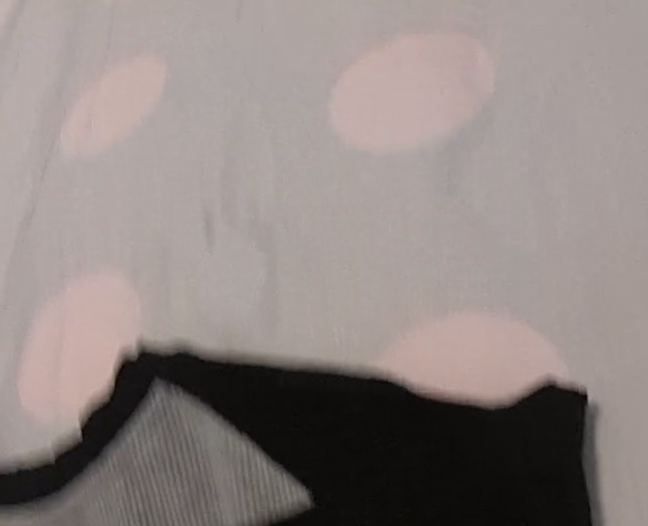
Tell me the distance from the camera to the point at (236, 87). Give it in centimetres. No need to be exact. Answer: Around 36 centimetres.
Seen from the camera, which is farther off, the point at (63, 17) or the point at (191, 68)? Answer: That would be the point at (63, 17).
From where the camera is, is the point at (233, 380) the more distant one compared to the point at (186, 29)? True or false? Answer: False
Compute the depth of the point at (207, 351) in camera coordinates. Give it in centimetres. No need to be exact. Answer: The camera is 28 centimetres from the point at (207, 351).
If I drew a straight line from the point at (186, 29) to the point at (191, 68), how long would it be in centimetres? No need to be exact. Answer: My estimate is 4 centimetres.
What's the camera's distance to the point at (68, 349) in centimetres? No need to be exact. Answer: Around 32 centimetres.
